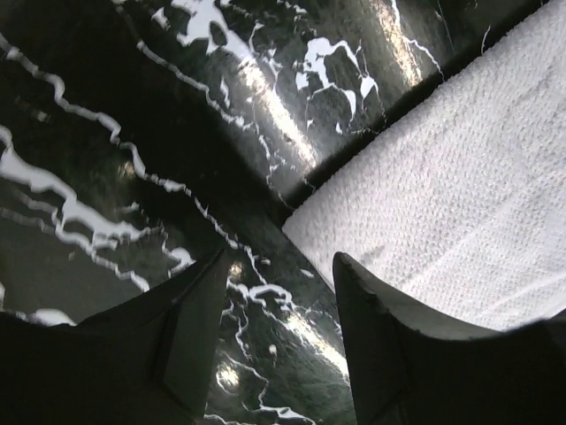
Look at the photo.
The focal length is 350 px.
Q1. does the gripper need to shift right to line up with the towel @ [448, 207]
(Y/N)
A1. Y

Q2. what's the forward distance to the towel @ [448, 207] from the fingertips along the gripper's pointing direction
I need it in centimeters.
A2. 5.6

